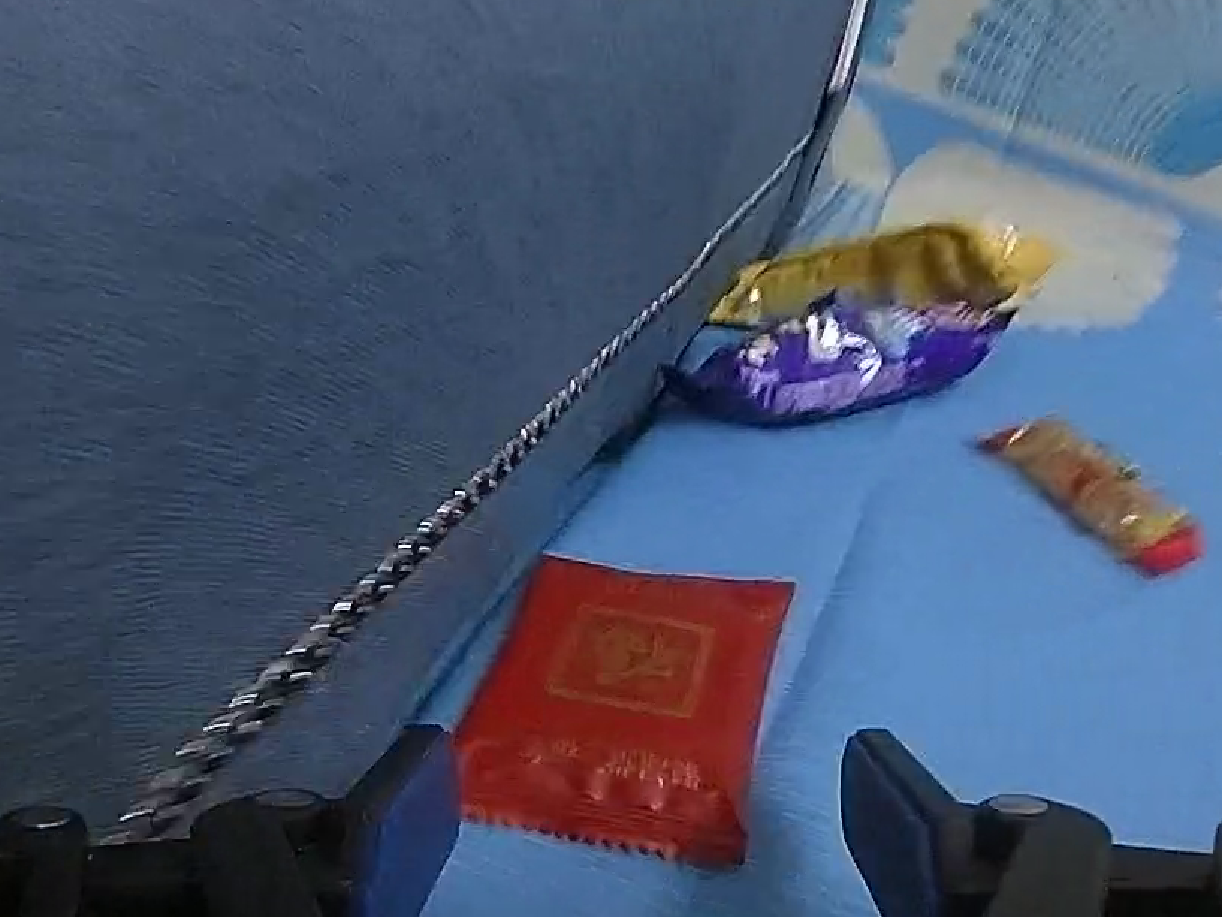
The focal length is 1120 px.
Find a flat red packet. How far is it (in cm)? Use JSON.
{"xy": [628, 697], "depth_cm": 20.9}
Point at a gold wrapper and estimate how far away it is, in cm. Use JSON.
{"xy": [884, 265], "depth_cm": 34.8}
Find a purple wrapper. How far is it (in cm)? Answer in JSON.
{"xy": [838, 364], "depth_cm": 31.0}
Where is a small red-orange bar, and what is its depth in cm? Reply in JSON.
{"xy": [1088, 498], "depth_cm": 28.9}
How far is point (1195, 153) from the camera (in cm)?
44.9
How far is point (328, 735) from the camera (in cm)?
16.1
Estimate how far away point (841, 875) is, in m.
0.191
